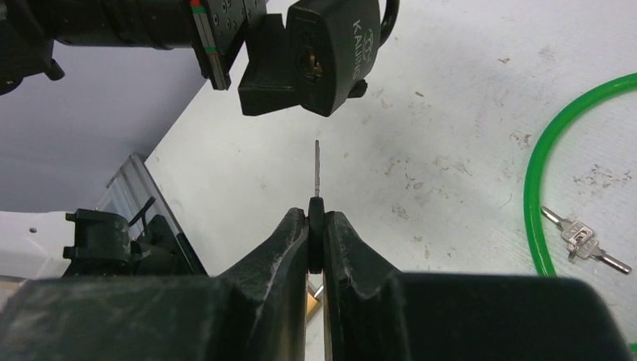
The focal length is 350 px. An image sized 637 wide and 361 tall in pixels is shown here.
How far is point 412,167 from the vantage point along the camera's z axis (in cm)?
37.3

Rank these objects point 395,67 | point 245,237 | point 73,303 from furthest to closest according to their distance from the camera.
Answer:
point 245,237 → point 395,67 → point 73,303

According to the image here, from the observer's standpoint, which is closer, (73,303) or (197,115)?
(73,303)

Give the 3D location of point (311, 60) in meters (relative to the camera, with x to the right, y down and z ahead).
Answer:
(-0.004, -0.059, 0.170)

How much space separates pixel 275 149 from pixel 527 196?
315 millimetres

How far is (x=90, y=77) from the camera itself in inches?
22.82

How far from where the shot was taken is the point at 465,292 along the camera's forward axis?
0.109 feet

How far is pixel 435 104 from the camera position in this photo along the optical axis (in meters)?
0.386

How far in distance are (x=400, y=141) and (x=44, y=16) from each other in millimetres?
323

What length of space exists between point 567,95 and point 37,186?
80.3cm

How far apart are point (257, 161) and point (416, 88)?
0.238m

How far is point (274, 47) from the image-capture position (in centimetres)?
23.4

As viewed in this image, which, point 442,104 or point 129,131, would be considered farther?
point 129,131

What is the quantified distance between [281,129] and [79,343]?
0.480 meters

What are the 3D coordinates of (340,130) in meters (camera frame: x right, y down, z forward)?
(0.028, -0.064, 0.445)

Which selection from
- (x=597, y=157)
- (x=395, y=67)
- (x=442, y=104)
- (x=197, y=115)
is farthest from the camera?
(x=197, y=115)

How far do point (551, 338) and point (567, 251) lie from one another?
0.307m

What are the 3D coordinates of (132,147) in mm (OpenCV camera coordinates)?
(-365, -65, 688)

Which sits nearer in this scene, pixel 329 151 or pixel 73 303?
pixel 73 303

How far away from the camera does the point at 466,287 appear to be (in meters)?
0.034

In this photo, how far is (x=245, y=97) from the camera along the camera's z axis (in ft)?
0.714

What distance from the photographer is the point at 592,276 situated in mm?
263

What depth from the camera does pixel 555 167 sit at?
30.2cm
